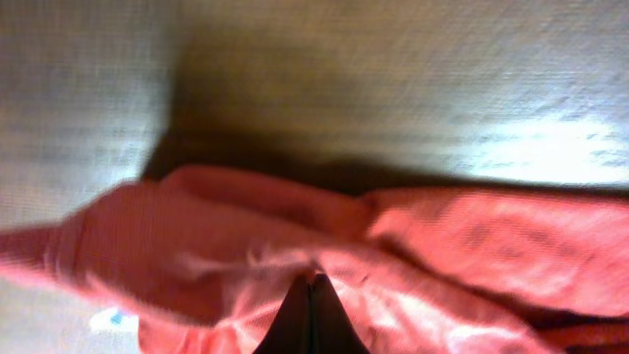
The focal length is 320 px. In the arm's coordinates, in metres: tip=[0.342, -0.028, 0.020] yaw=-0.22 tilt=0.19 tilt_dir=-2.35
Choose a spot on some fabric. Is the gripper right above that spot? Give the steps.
Fabric: pixel (459, 265)
Where the gripper would land: (321, 222)
Gap right in the picture ≈ 0.048 m
Gap up in the picture ≈ -0.003 m
Picture right, in the arm's axes = (cos(yaw), sin(yaw)) = (cos(-0.22), sin(-0.22)) = (0.976, -0.218)
Picture up, in the arm's axes = (-sin(yaw), cos(yaw)) = (0.218, 0.976)
Move = gap right × picture right + gap up × picture up = 0.048 × (0.976, -0.218) + (-0.003) × (0.218, 0.976) = (0.046, -0.013) m
Goal = tip + move = (0.342, -0.028) + (0.046, -0.013) = (0.388, -0.041) m
Length of the move = √(0.046² + (-0.013)²) = 0.048 m
Lined up (within 0.02 m)? 0.048 ≥ 0.02, so no
